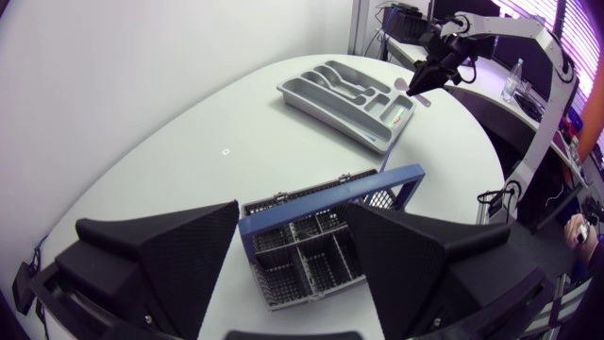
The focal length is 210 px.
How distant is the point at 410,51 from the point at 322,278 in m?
1.25

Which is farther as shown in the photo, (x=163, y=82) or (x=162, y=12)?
(x=163, y=82)

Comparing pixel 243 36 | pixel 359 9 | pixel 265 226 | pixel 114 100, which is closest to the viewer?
pixel 265 226

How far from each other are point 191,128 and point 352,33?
80.0 cm

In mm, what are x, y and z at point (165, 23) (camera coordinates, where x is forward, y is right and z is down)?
(439, -358, -368)

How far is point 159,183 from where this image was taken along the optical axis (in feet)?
1.48

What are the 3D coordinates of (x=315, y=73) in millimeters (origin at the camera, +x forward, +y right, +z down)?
(660, 74, -264)

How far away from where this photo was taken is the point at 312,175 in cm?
46.6

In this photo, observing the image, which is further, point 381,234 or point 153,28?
point 153,28

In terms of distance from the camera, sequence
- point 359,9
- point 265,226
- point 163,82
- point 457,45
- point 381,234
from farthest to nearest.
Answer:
point 359,9
point 163,82
point 457,45
point 265,226
point 381,234

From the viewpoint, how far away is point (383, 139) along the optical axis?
530 millimetres

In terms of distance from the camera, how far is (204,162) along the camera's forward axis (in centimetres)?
49.4

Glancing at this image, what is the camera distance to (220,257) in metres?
0.08

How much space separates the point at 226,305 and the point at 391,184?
32.4 centimetres

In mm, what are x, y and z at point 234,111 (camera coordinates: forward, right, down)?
(624, -178, -128)

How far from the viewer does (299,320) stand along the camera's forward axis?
0.27 metres

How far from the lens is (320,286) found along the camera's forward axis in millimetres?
306

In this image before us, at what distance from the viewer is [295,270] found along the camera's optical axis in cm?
30.7

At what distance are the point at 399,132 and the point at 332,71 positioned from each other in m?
0.32

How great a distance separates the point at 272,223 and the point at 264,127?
425mm

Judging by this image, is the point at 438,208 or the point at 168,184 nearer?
the point at 438,208

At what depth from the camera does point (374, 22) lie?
48.40 inches

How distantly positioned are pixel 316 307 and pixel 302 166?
299 millimetres
